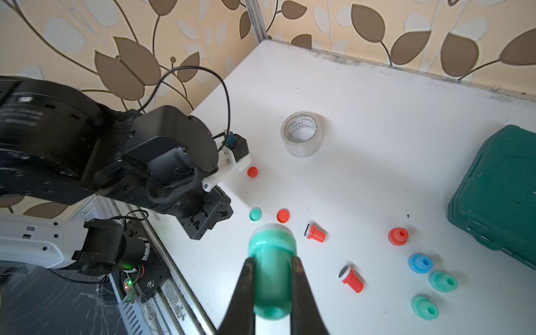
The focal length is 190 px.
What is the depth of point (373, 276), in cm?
31.8
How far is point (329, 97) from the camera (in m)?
0.53
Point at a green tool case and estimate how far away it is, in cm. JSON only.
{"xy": [492, 205], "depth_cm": 27.6}
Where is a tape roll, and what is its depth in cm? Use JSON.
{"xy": [300, 127], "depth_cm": 48.2}
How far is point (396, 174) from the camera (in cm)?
38.4
